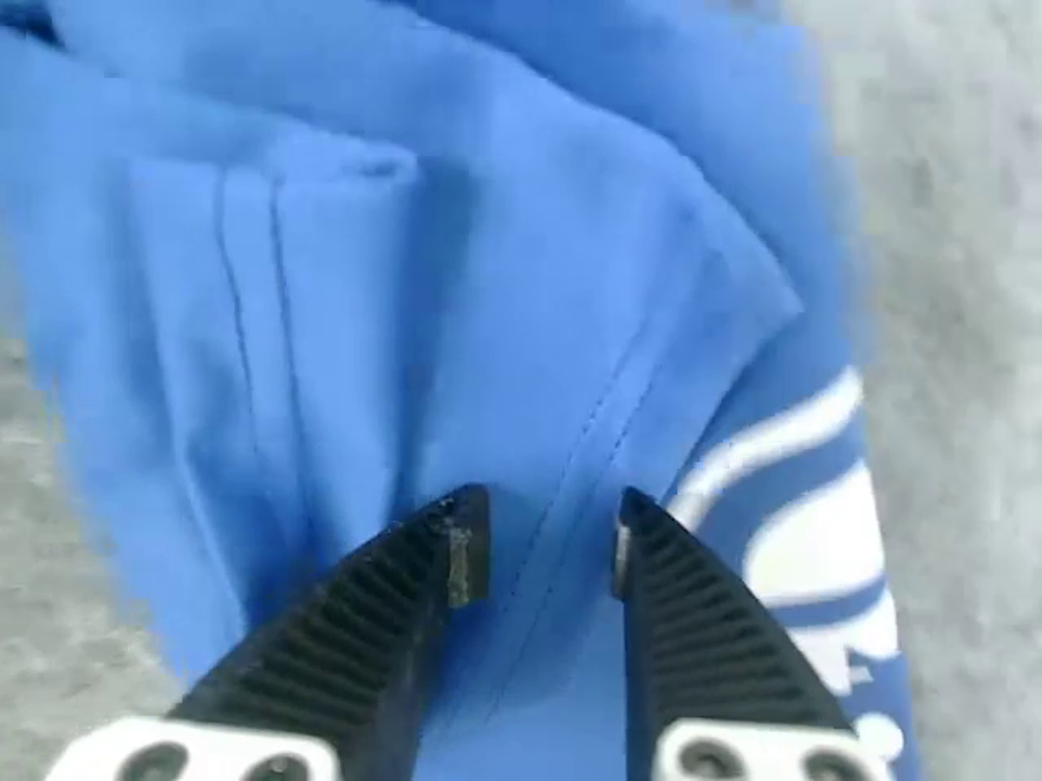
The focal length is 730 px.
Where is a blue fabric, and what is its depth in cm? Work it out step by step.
Location: (538, 244)
Opposite edges: (57, 390), (860, 390)
Size in pixels = 860 - 57 = 803 px
Real size: about 13.3 cm
Distance = focal length * real size / size in pixels = 730 * 13.3 / 803 = 12.1 cm
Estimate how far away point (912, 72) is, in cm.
11.3
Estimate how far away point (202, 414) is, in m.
0.120
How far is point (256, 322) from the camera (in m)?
0.118
